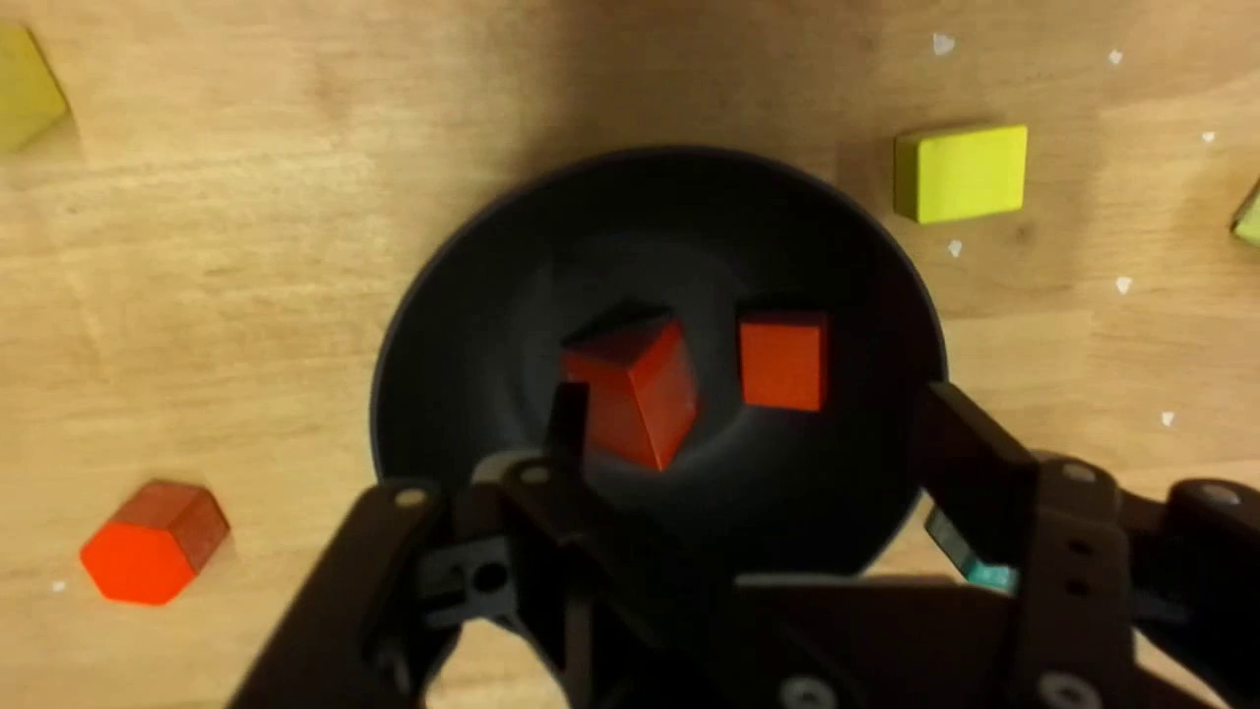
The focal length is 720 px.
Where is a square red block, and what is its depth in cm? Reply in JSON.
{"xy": [783, 365], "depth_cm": 25.3}
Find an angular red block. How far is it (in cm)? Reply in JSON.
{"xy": [635, 394], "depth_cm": 23.1}
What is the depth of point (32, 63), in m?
0.215
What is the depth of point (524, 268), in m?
0.245
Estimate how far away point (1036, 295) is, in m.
0.279
